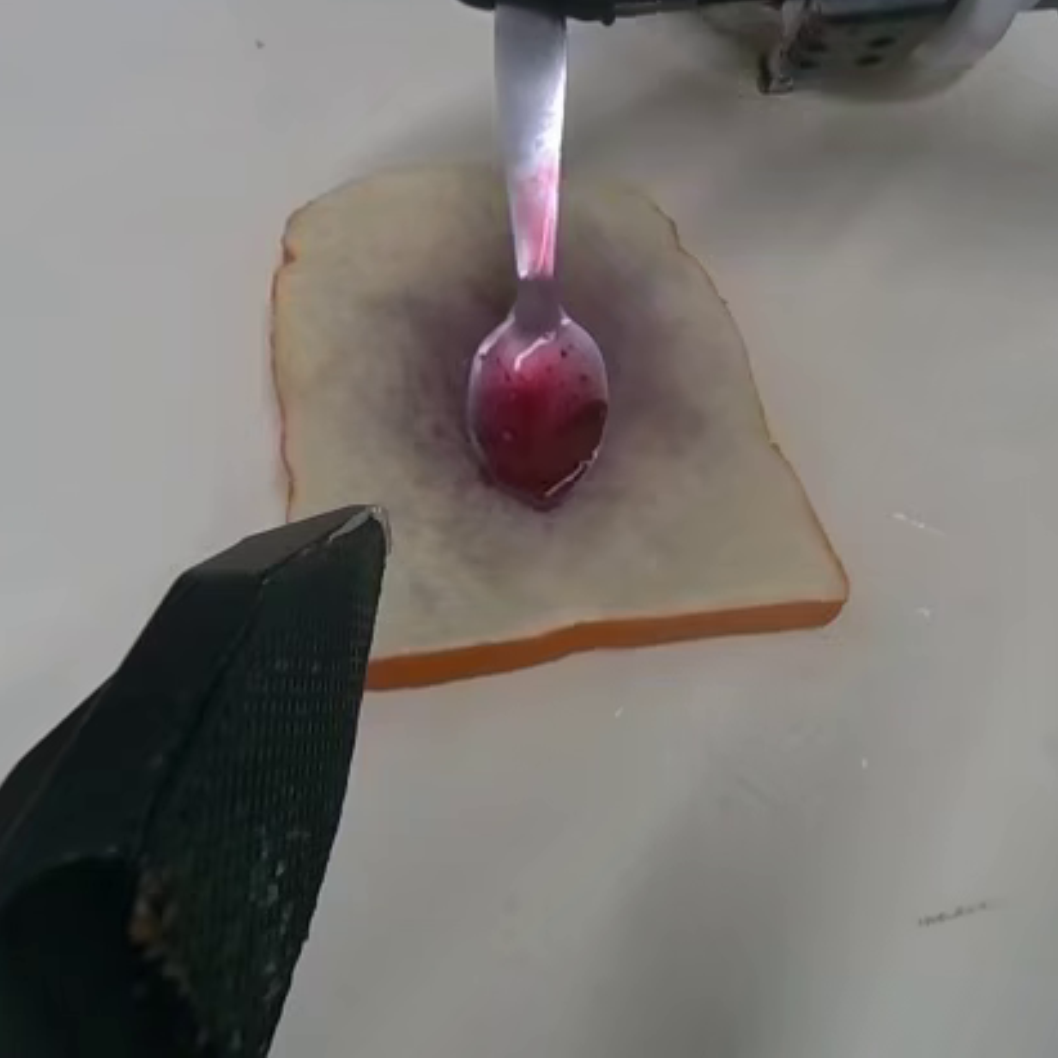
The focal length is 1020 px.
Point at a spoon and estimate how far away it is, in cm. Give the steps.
Position in the image: (539, 402)
Endpoints: (536, 11), (536, 508)
Span in pixels = 508 - 11 = 497 px
Real span ≈ 9.8 cm
Distance from the camera = focal length · real span / span in pixels = 1020 · 9.8 / 497 = 20.1 cm
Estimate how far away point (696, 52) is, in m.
0.331
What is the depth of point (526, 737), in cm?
18.7
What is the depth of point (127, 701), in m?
0.065
